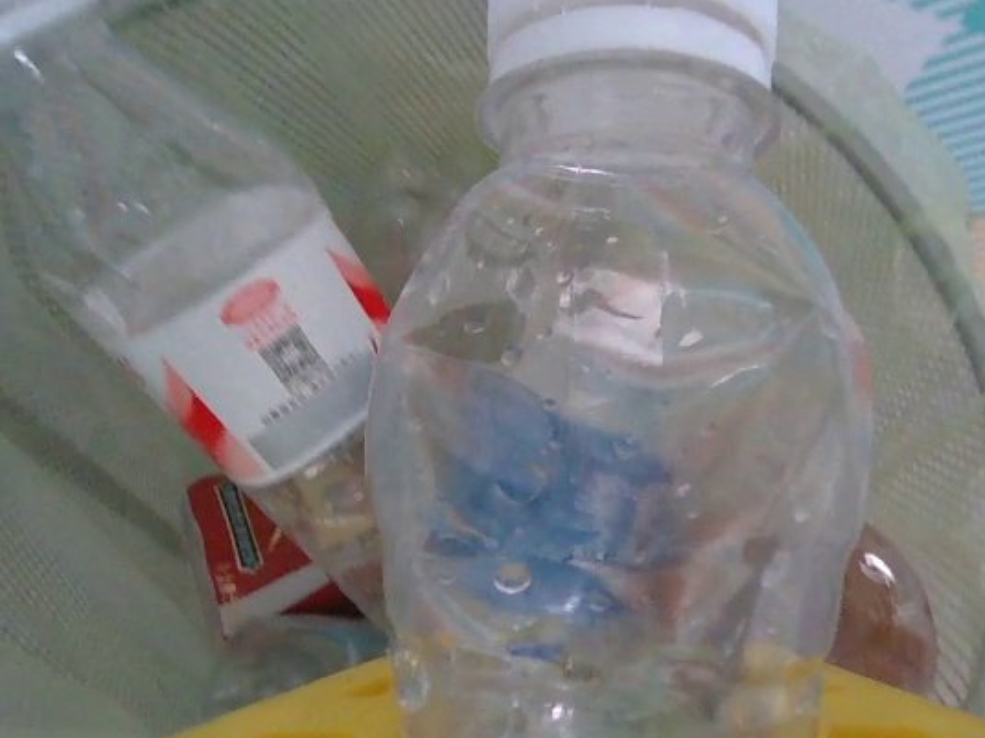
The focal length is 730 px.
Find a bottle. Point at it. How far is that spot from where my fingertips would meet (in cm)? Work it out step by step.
Where the fingertips would meet: at (584, 688), depth ≈ 9.3 cm
Bottle: at (186, 245), depth ≈ 16.1 cm
Ahead = object depth - fingertip depth = 16.1 - 9.3 = 6.8 cm
Right of the fingertips ≈ -8.9 cm
Down from the fingertips ≈ -7.3 cm
Straight-line distance = √(ahead² + right² + down²) = √(6.8² + (-8.9)² + (-7.3)²) = 13.4 cm
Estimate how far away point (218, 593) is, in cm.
25.6
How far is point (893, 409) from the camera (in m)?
0.200
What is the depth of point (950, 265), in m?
0.198
